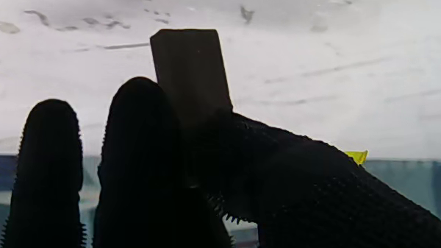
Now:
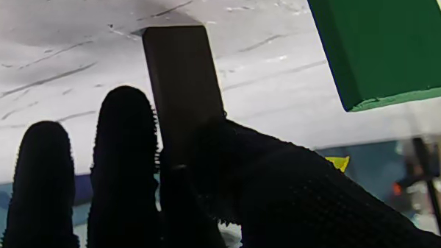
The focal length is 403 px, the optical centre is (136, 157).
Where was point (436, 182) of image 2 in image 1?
out of view
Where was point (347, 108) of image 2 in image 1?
moved
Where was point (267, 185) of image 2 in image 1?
on the gripper
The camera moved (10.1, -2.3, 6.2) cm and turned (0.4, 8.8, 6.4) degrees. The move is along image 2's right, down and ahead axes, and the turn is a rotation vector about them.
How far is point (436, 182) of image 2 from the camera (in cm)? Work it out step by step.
Same point in image 1: out of view, so can't triangulate
Depth ≈ 93.7 cm
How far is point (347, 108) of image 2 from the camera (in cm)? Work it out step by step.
Same point in image 1: it moved, so can't triangulate
Depth ≈ 7.5 cm
